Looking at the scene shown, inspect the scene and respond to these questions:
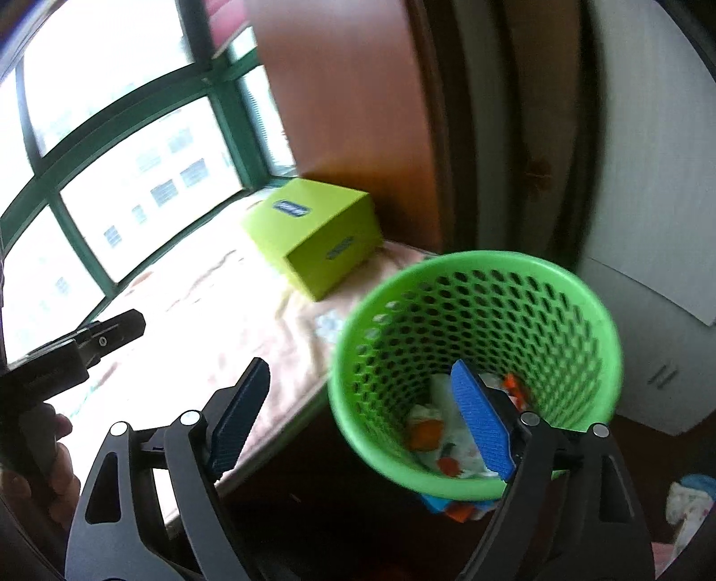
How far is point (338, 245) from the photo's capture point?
0.35 meters

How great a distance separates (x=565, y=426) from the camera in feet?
0.64

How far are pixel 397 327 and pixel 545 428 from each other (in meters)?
0.27

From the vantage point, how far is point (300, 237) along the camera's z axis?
0.32m

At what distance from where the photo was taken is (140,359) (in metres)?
0.37

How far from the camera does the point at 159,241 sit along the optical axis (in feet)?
2.32

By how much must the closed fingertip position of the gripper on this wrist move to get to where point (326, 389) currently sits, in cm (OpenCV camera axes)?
(-3.6, 6.9, 14.7)

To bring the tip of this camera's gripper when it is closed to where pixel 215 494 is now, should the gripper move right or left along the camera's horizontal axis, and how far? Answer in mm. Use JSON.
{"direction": "left", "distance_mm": 37}

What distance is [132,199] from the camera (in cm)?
59.0

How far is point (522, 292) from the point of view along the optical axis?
292mm

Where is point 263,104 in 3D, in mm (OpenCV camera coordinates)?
(-309, -590, 698)

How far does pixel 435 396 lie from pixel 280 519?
309 millimetres

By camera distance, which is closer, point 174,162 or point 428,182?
point 428,182

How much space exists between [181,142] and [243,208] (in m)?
0.32

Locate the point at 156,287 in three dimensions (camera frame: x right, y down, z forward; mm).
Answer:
(-500, -4, 544)

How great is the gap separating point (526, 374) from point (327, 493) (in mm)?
354

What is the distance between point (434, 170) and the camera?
0.29 m

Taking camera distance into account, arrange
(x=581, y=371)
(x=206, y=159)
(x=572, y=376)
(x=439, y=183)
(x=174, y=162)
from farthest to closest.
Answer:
1. (x=206, y=159)
2. (x=174, y=162)
3. (x=439, y=183)
4. (x=572, y=376)
5. (x=581, y=371)

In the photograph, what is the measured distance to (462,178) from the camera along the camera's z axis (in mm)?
310

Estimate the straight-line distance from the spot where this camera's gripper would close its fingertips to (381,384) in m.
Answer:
0.19

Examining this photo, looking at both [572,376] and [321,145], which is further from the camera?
[321,145]

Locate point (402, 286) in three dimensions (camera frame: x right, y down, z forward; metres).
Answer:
(0.050, -0.003, 0.321)

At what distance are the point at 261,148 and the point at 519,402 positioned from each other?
3.180ft

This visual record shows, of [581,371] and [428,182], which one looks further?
[428,182]

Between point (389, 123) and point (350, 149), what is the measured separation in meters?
0.09

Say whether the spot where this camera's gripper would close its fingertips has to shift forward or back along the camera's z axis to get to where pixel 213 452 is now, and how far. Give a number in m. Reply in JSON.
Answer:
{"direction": "back", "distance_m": 0.068}

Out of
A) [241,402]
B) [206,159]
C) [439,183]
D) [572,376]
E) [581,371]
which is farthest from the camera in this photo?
[206,159]
